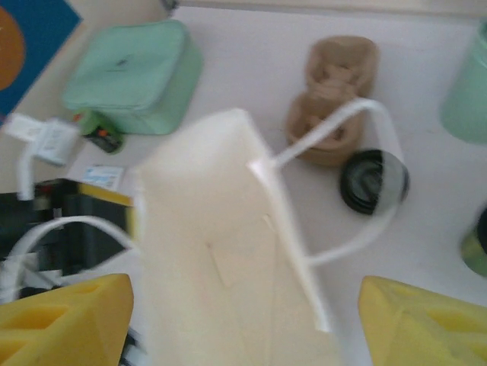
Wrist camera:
Reading the camera's view from left to right, is the gripper reached after the brown cardboard cup carrier at pixel (332, 91)?
No.
Gust hitting the brown cardboard cup carrier at pixel (332, 91) on its centre-facing side: would it move left or right in the photo?
Right.
